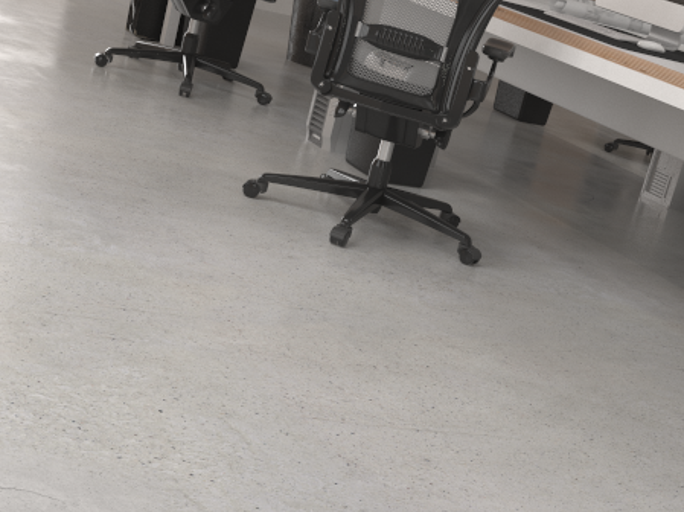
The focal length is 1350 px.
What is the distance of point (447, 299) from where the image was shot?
3814 millimetres

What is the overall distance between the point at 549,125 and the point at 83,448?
603 centimetres

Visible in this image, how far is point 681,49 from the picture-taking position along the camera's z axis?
5.09 m

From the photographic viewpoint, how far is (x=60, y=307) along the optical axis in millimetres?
2988

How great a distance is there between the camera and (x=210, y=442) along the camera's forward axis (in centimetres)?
249

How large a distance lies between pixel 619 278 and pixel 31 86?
2317 mm

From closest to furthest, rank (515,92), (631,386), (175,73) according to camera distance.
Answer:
1. (631,386)
2. (175,73)
3. (515,92)

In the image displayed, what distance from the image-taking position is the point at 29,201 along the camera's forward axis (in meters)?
3.71

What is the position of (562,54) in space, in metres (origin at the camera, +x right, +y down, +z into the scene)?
(0.70, -0.64, 4.25)

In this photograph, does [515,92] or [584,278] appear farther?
[515,92]

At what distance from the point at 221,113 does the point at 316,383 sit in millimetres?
2922

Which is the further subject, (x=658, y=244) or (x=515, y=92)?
(x=515, y=92)

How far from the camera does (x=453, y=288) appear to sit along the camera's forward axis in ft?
12.9

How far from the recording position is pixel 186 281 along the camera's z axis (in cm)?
338

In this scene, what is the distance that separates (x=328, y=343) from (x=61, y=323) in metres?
0.63

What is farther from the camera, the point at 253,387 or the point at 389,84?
the point at 389,84

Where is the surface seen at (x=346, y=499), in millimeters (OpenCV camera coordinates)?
(9, 433, 2397)

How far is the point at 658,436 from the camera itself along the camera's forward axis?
3.13 meters

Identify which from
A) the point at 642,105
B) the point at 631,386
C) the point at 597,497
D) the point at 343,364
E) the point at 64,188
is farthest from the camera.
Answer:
the point at 642,105

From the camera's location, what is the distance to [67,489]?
2188 millimetres

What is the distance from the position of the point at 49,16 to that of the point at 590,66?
3725 mm

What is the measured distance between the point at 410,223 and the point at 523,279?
529mm

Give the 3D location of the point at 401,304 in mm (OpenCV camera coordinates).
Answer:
(162, 131, 3656)
